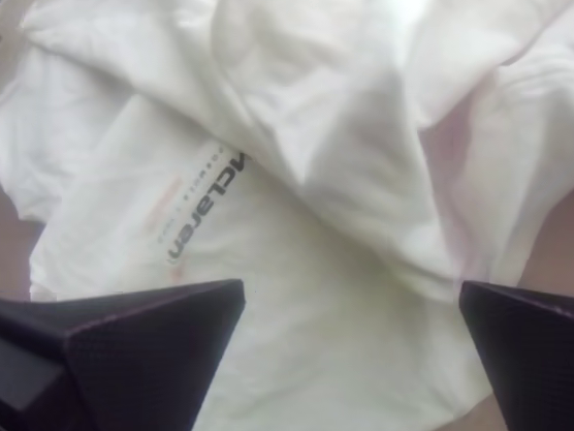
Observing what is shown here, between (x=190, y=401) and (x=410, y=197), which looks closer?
(x=190, y=401)

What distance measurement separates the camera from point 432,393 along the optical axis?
0.152 metres

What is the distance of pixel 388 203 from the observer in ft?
0.377

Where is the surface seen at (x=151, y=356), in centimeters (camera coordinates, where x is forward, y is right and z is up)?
(6.9, -3.0, -3.0)

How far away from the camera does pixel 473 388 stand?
0.142 metres

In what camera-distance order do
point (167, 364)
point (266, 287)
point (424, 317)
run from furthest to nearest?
point (266, 287) > point (424, 317) > point (167, 364)

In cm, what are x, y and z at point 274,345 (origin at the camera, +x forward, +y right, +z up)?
(18.0, -0.9, -6.9)

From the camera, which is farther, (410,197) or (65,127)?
(65,127)

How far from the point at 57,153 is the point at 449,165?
28.3cm

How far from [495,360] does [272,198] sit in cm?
13.0

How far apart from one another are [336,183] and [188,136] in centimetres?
11.7

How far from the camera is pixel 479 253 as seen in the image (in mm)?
120

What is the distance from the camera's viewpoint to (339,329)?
172 millimetres

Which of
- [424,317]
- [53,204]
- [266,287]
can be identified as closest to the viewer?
[424,317]

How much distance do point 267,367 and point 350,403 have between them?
0.158 feet

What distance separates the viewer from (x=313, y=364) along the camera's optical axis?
176mm

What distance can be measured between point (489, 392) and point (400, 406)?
0.155 ft

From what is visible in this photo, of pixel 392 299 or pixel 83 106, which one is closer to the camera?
pixel 392 299

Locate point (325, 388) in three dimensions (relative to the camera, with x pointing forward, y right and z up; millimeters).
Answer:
(174, 17, -93)

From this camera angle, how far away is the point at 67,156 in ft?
0.791

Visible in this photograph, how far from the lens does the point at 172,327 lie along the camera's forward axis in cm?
7.7

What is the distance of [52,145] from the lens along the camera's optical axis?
0.811 feet

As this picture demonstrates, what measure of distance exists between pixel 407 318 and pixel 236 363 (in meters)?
0.095
